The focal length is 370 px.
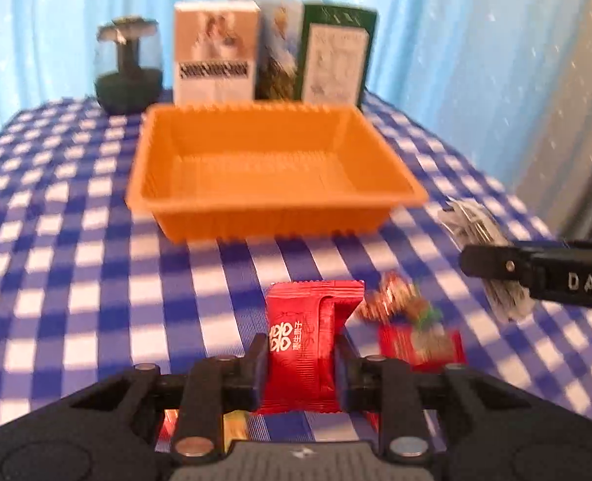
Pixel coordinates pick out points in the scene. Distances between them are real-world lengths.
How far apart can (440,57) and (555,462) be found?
3.196ft

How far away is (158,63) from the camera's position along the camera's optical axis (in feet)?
1.851

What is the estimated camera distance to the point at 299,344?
0.456ft

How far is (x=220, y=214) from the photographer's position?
1.011 feet

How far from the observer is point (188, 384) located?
0.083 meters

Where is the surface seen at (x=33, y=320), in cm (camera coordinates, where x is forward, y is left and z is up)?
(24.6, 22.2, -6.5)

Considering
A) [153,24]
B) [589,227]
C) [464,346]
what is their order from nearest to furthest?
[464,346]
[153,24]
[589,227]

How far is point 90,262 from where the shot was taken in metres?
0.305

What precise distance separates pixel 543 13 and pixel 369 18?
0.674 meters

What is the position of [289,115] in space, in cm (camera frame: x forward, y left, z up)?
(45.5, 0.9, 16.1)

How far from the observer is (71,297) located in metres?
0.272

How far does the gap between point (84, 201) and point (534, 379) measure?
1.626ft

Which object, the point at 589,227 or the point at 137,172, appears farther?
the point at 589,227

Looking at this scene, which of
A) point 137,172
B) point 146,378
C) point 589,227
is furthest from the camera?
point 589,227

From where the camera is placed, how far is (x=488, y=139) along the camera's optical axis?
94.3cm

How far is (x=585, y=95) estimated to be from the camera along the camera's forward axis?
83.8cm

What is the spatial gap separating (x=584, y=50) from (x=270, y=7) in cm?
100.1

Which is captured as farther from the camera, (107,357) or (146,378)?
(107,357)

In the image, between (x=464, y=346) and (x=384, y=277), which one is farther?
(x=384, y=277)

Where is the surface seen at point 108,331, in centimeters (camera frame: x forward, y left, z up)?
(25.5, 14.8, -7.0)

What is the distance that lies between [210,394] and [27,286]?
11.71 inches

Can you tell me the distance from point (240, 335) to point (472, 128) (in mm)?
934

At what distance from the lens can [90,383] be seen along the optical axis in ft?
0.719
